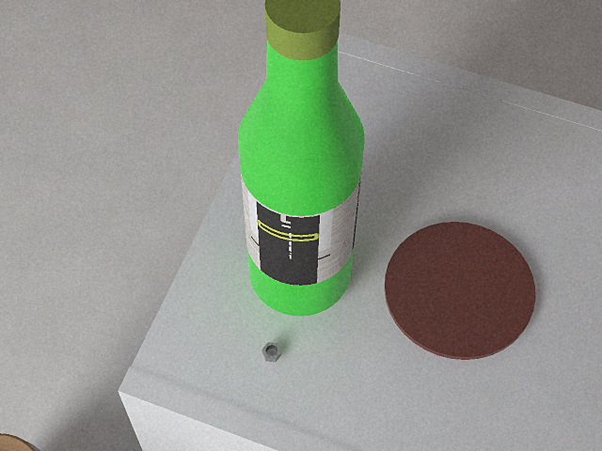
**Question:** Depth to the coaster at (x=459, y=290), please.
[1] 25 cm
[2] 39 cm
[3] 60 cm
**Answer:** 3

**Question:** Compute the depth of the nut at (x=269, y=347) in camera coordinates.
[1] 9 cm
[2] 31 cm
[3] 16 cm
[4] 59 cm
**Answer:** 4

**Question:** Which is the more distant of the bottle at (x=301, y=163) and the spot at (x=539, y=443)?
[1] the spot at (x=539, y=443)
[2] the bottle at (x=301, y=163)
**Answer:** 1

